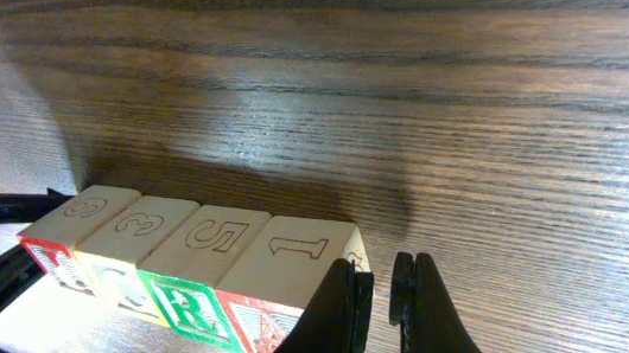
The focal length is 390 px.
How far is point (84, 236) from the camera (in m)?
0.125
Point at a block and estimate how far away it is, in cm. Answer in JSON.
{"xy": [52, 236], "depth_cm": 12.6}
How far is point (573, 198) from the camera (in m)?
0.083
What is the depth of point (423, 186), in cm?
9.6
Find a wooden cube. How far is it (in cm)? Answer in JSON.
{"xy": [113, 251], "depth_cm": 11.7}
